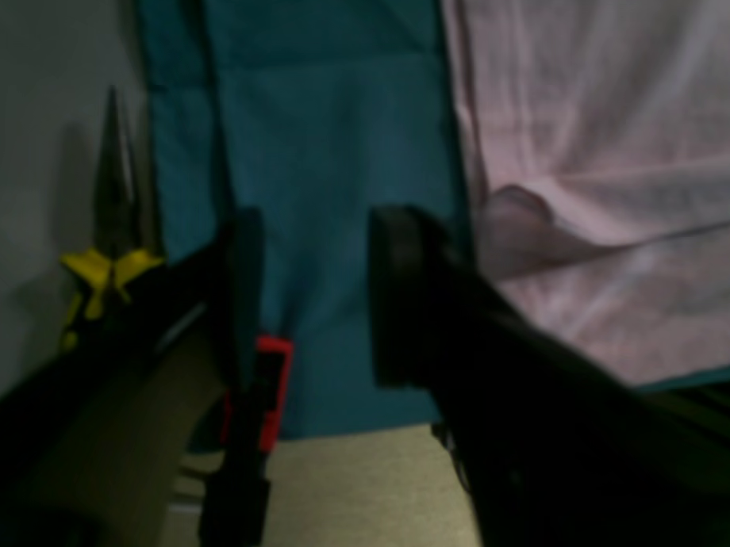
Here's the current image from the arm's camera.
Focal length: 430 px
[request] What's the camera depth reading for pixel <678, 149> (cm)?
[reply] 22.2
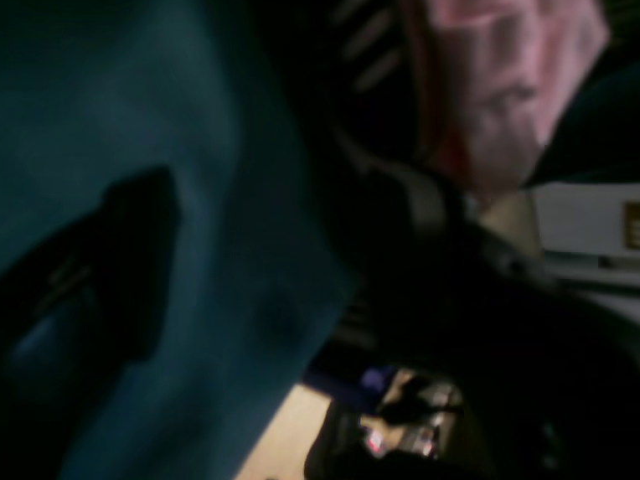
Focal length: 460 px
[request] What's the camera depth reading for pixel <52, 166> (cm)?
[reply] 8.4
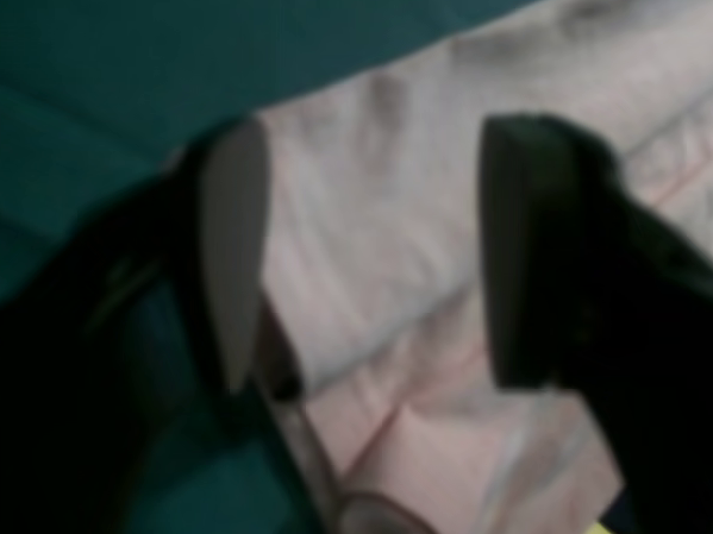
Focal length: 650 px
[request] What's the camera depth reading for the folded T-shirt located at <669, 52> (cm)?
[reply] 28.2
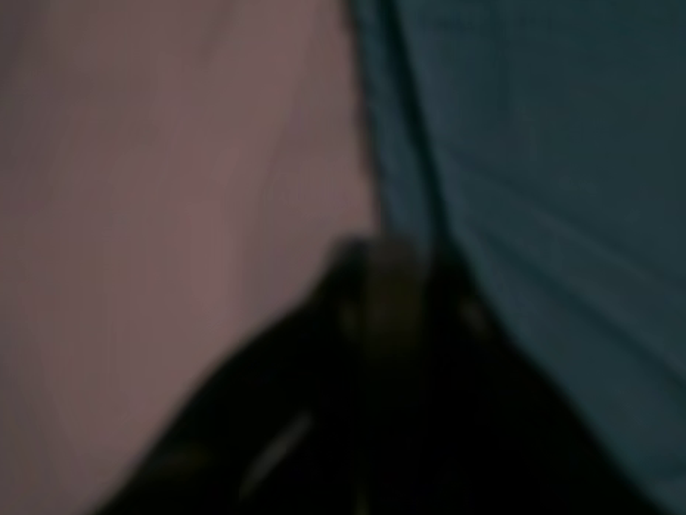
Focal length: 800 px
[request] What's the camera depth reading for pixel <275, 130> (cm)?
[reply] 34.5
